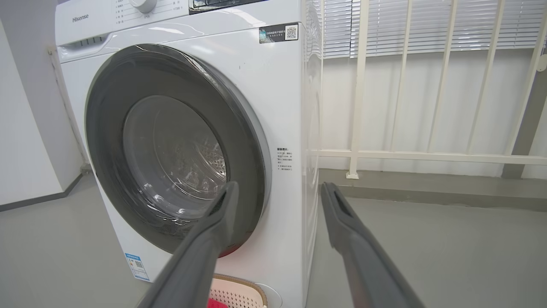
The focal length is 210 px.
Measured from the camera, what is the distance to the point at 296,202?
1.525 ft

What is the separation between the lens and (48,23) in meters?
1.490

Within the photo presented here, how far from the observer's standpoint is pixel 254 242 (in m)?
0.538

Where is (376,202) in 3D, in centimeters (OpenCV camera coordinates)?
(62.3, 18.1, 123.9)

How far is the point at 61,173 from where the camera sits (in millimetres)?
1668

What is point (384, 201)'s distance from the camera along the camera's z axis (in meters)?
1.252

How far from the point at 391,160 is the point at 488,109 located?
582 millimetres

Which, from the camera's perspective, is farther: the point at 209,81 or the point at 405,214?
the point at 405,214

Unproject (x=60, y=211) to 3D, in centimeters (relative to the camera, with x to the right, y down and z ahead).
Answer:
(-146.7, 27.1, 139.5)

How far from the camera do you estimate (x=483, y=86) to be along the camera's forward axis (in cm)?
107.6

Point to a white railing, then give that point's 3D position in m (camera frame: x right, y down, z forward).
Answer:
(359, 106), at (0.537, -0.407, 1.275)

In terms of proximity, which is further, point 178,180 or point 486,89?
point 486,89

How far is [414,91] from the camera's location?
1.226 metres

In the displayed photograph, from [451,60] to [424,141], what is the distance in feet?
1.545

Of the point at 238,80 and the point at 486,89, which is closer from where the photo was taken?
the point at 238,80

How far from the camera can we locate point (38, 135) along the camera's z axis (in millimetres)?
1510

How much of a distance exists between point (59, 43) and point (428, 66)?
1618 millimetres

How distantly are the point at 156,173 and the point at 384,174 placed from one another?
137.7cm
